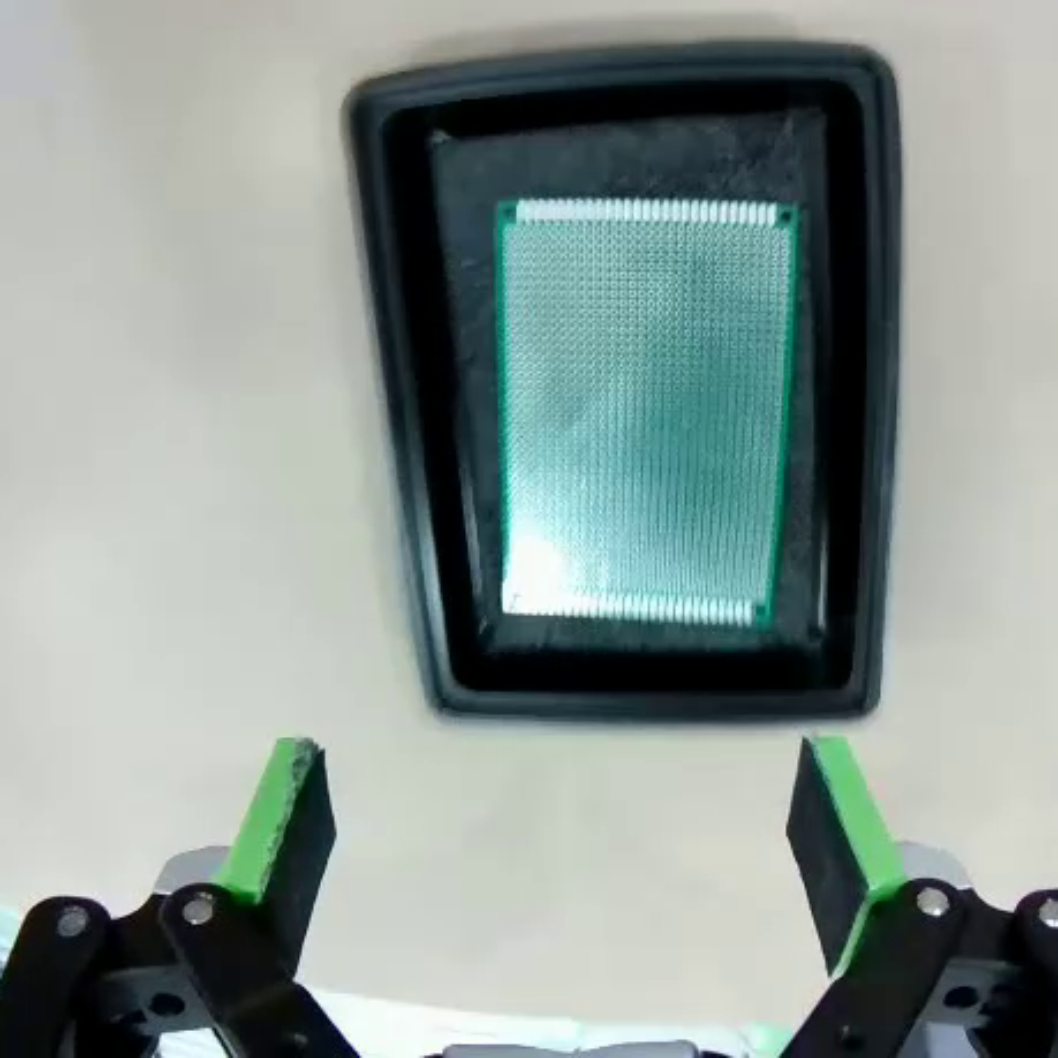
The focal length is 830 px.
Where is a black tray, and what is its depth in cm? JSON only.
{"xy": [630, 118], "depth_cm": 19.8}
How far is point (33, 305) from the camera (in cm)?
25.4
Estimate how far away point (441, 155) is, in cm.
20.6
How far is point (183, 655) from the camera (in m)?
0.297
